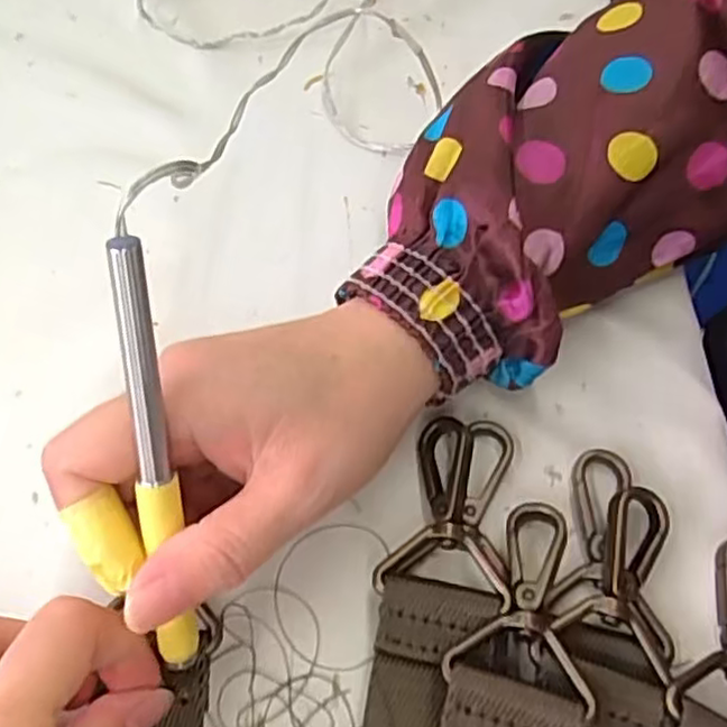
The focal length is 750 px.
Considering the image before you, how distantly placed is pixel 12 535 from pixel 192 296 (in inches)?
4.26

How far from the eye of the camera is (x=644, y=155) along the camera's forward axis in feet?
0.822

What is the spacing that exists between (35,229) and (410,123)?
0.580 feet

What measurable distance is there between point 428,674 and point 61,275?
0.205m

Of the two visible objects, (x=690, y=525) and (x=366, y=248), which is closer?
(x=690, y=525)

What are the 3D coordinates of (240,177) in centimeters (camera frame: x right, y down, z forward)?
(-5.6, -8.6, 33.4)

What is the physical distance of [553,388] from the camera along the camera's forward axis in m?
0.284

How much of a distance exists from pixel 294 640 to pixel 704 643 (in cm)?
12.7

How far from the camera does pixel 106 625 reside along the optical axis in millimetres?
216

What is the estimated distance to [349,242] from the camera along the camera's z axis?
31.8 centimetres

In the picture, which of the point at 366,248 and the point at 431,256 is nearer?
the point at 431,256

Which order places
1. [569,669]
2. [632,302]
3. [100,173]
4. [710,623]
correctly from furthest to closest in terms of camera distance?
[100,173] > [632,302] > [710,623] > [569,669]

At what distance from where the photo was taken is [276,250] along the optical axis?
1.045ft

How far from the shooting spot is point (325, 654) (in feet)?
0.823

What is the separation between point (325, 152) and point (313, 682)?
216 millimetres

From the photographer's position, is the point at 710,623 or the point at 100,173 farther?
the point at 100,173

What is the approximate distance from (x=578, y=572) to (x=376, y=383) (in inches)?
3.67

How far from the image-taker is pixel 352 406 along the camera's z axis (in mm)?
223

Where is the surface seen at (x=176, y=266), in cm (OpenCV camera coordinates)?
(-7.9, -4.2, 31.1)

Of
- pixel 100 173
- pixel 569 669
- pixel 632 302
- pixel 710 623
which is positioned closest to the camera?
pixel 569 669

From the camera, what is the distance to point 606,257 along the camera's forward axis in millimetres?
267

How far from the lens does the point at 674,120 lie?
0.824ft

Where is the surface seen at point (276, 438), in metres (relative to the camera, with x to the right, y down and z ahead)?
(-0.025, 0.020, 0.214)
